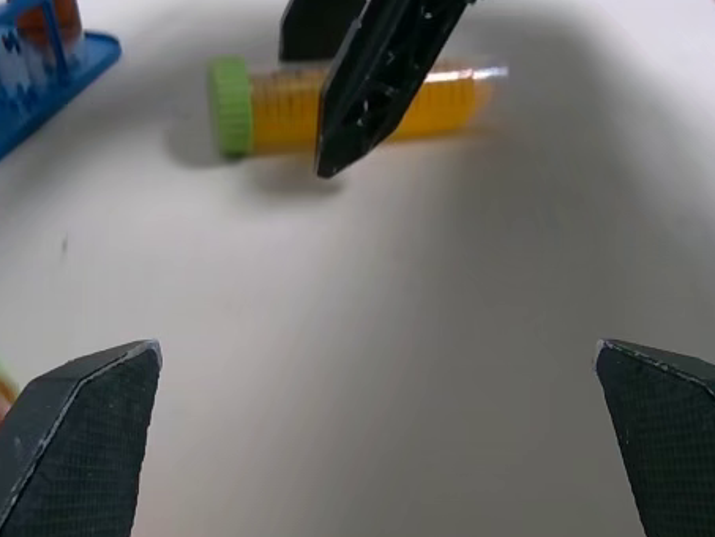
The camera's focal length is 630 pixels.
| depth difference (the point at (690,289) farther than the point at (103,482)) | 12.0 centimeters. |
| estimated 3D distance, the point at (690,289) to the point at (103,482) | 17.9 centimeters. |
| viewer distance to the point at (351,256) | 19.4 centimeters. |
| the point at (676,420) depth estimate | 8.2 centimeters. |
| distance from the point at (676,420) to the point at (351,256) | 12.3 centimeters. |
